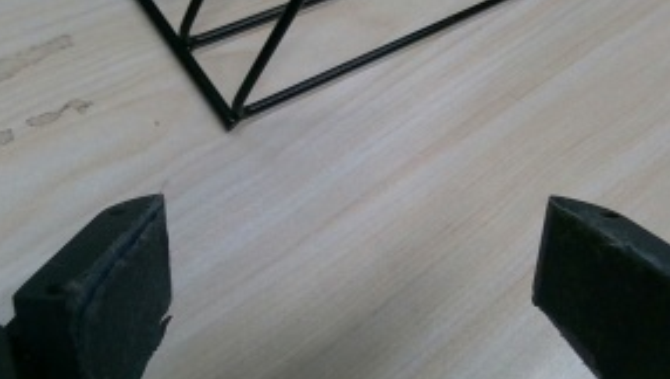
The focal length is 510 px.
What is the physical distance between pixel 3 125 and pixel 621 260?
0.159 metres

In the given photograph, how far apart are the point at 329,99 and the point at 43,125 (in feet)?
0.293

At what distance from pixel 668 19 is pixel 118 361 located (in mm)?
259

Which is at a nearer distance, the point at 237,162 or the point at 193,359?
the point at 193,359

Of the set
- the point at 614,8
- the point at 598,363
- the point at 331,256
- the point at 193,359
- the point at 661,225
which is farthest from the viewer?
the point at 614,8

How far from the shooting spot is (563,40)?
8.27 inches

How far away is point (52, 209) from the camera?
0.447ft

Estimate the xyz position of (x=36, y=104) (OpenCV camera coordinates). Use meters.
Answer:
(-0.091, -0.026, 0.150)

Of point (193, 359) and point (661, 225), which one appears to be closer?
point (193, 359)

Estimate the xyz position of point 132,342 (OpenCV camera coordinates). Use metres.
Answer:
(-0.032, 0.024, 0.078)

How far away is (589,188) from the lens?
6.98 inches

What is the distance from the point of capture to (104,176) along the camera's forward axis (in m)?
0.144

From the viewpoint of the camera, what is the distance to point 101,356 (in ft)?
0.223

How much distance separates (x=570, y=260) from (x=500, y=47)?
132 millimetres

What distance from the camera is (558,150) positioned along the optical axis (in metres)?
0.182

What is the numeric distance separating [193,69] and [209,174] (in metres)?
0.038

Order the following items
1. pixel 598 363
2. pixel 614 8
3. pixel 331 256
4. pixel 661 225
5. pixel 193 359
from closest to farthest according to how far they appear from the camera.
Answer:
pixel 598 363 → pixel 193 359 → pixel 331 256 → pixel 661 225 → pixel 614 8

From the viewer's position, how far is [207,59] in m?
0.171

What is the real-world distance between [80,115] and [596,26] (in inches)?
8.01

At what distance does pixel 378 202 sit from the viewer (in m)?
0.158

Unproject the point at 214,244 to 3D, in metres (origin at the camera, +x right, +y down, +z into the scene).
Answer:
(-0.034, 0.015, 0.142)

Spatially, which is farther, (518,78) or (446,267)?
(518,78)

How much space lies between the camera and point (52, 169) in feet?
0.465
